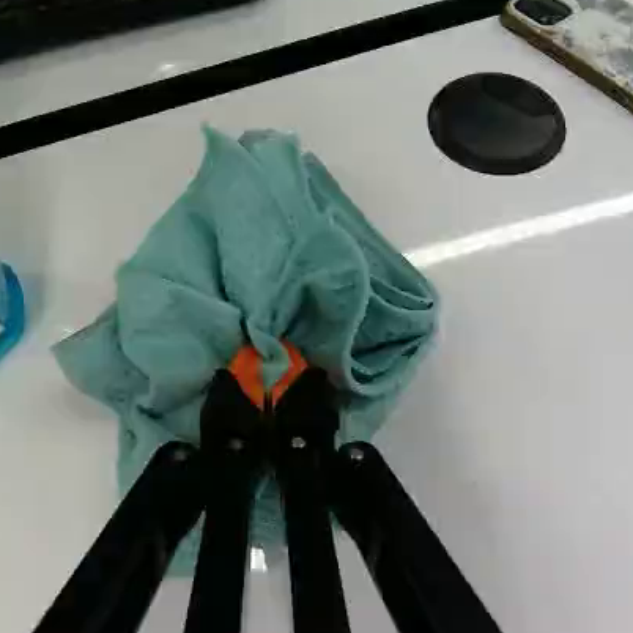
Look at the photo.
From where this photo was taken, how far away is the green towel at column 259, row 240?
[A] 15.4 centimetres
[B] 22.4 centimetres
A
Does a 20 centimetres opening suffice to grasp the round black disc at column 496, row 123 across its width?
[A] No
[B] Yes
B
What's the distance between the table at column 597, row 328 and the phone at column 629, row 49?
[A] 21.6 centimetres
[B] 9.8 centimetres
A
